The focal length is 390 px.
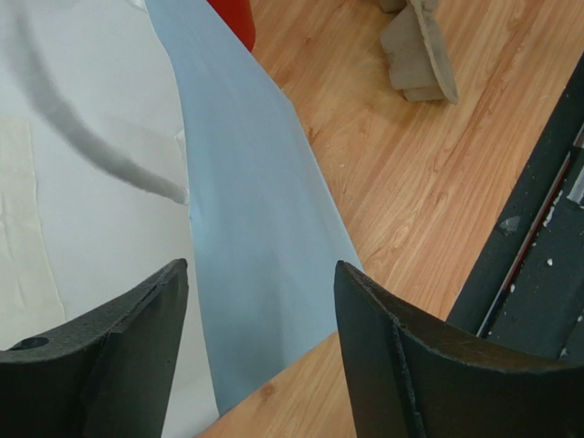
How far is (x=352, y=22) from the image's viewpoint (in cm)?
44.2

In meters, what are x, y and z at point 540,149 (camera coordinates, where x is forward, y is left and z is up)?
(0.416, -0.251, 0.071)

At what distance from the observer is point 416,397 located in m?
0.072

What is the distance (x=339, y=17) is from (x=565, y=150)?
272 mm

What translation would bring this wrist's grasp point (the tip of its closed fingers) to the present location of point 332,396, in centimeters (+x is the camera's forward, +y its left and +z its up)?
(23.1, -5.1, -15.1)

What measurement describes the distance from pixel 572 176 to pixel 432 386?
1.420 ft

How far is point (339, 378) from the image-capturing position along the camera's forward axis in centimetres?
38.2

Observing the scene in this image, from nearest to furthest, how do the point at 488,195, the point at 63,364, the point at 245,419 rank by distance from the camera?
the point at 63,364
the point at 245,419
the point at 488,195

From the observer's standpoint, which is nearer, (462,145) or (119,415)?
(119,415)

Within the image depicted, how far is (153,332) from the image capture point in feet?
0.330

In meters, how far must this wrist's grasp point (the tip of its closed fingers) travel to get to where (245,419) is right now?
0.290

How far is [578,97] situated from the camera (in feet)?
1.393

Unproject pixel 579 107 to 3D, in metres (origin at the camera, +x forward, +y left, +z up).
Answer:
(0.423, -0.293, 0.114)

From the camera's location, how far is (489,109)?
16.62 inches

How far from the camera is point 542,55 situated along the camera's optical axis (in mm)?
431

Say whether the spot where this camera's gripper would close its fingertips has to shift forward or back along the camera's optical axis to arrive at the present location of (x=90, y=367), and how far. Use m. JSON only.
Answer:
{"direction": "back", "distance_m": 0.085}

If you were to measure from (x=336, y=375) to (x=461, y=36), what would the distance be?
0.377 m

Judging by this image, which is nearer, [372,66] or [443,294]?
[443,294]

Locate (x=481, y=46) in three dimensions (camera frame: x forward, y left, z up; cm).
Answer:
(43.4, -20.1, 18.4)

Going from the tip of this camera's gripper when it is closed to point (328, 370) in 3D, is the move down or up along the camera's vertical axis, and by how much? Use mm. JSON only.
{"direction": "down", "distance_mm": 127}

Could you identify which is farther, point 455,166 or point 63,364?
point 455,166

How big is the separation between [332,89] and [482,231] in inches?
8.30

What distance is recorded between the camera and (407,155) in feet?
1.367

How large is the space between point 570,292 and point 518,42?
261 millimetres

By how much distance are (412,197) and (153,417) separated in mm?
355

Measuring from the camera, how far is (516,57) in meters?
0.431

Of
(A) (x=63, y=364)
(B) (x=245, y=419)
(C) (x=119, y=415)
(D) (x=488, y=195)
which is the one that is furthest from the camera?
(D) (x=488, y=195)
